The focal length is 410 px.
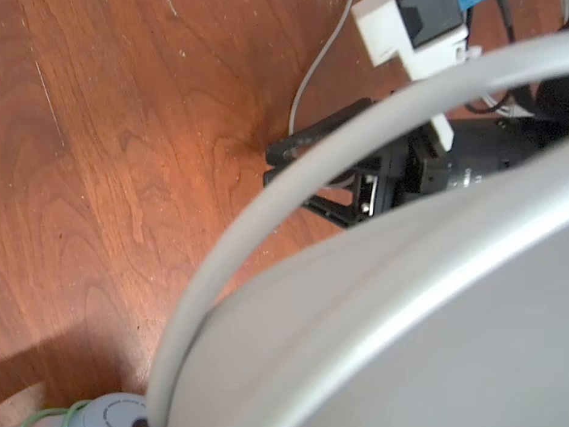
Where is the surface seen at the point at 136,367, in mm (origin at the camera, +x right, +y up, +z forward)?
(-109, -107, 289)

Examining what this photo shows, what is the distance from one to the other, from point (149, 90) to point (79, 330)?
0.167 meters

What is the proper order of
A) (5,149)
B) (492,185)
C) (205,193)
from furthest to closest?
(205,193) → (5,149) → (492,185)

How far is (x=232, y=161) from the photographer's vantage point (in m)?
0.327

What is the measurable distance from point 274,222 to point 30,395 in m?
0.260

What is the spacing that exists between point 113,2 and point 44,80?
0.232 feet

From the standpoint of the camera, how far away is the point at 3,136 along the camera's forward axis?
0.724 feet

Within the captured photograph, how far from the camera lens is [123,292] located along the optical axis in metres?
0.279

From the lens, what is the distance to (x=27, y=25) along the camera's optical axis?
0.734ft

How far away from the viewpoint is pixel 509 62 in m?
0.079

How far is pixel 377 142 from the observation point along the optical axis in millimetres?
81

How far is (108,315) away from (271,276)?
9.25 inches

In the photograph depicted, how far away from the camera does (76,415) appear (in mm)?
230

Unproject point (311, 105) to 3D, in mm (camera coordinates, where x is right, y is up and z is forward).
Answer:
(20, 87, 371)

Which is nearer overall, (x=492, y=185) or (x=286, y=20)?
(x=492, y=185)

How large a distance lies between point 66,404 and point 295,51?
0.311 m

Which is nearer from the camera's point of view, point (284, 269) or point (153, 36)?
point (284, 269)

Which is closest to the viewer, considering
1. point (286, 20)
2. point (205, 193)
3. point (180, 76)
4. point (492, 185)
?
point (492, 185)

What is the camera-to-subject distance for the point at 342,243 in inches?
3.03

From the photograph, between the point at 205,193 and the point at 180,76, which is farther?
the point at 205,193

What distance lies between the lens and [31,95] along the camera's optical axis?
229 mm

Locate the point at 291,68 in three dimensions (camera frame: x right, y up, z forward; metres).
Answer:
(0.003, 0.113, 0.354)

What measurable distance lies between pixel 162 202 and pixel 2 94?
0.128 m
